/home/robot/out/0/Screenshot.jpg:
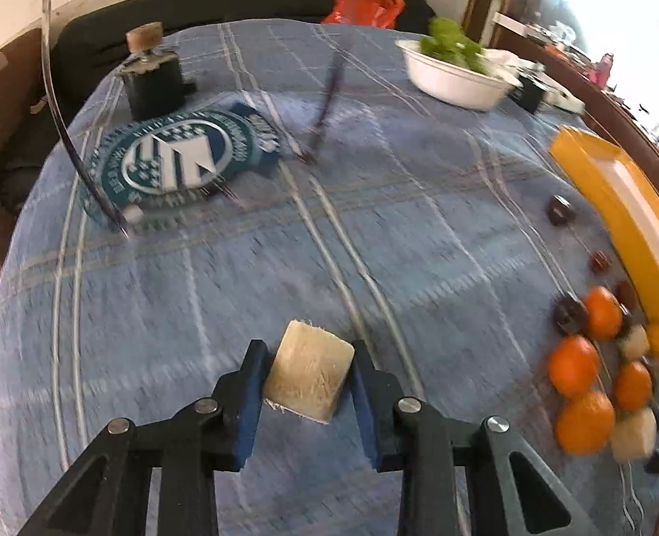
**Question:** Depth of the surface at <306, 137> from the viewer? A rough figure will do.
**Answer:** 212 mm

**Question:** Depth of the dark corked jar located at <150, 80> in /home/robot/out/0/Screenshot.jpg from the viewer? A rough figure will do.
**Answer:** 188 mm

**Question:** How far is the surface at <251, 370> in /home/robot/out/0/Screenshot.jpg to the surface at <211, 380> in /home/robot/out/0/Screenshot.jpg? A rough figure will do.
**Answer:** 35 mm

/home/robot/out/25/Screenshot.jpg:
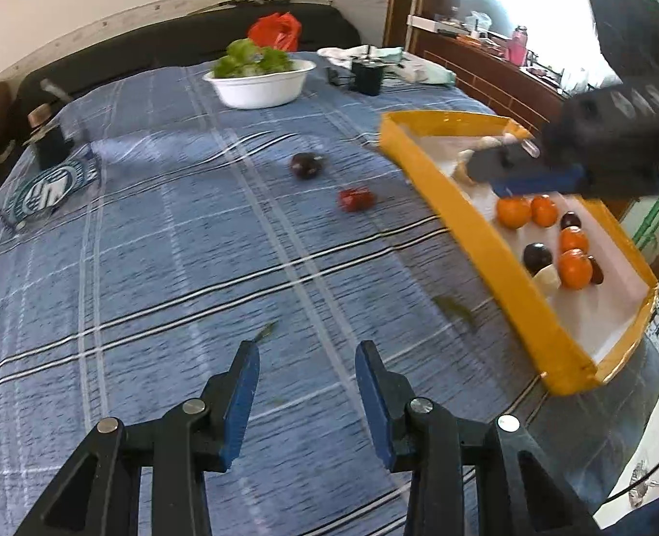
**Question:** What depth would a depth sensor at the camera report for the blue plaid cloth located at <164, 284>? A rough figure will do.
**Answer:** 182 mm

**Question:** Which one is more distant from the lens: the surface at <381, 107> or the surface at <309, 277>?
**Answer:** the surface at <381, 107>

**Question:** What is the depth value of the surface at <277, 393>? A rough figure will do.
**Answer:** 149 mm

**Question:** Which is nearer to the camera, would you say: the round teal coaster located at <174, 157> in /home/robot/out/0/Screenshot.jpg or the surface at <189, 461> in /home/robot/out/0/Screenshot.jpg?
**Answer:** the surface at <189, 461> in /home/robot/out/0/Screenshot.jpg

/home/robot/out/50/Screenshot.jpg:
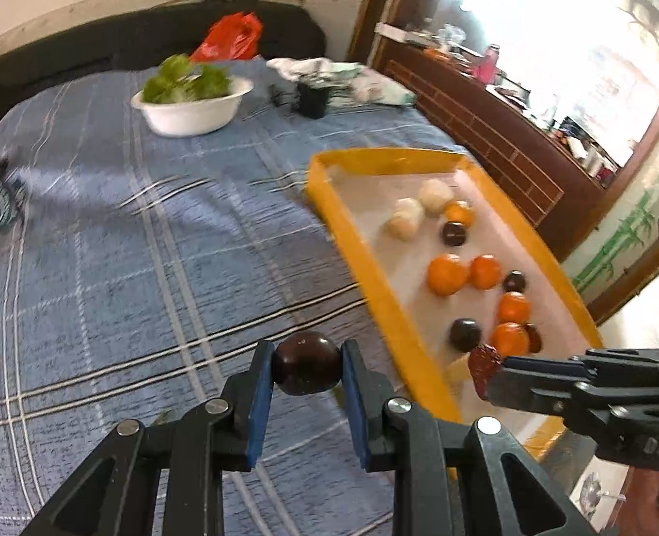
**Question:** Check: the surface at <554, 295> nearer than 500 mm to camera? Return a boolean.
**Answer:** true

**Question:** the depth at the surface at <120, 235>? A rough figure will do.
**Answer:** 211 mm

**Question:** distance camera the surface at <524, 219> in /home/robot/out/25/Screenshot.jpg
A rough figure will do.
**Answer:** 236 mm

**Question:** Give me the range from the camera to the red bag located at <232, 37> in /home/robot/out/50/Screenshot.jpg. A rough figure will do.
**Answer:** 763 mm

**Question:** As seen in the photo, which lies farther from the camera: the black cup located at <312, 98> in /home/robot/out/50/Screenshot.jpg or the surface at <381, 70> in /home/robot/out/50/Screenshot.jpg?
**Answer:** the surface at <381, 70> in /home/robot/out/50/Screenshot.jpg

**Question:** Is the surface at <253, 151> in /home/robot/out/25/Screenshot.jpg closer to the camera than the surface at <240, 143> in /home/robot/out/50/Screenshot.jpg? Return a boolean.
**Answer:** true

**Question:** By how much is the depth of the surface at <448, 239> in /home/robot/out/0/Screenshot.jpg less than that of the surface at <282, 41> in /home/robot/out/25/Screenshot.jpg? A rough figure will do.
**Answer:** 640 mm

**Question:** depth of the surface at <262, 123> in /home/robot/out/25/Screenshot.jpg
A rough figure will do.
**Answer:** 324 mm

